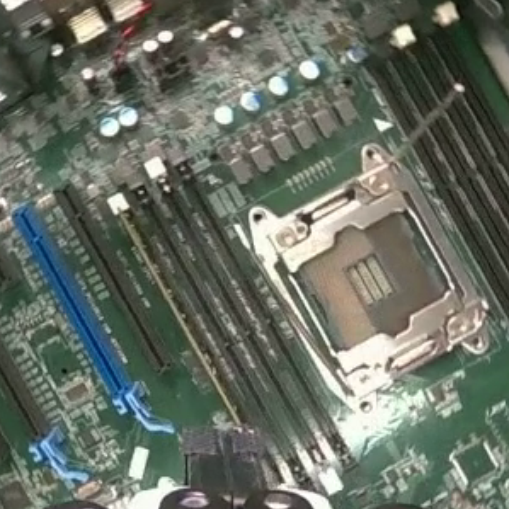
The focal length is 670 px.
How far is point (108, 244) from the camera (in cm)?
29.2
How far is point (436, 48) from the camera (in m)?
0.290
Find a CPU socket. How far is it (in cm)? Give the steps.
Position in the image: (370, 276)
Edges: (326, 196), (418, 367)
Size in pixels = √((418 − 326)² + (367 − 196)²) = 194 px
True size ≈ 8.3 cm
Depth = focal length × true size / size in pixels = 670 × 8.3 / 194 = 28.7 cm
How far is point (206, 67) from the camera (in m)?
0.294
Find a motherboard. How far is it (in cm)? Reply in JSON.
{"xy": [268, 218], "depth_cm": 29.0}
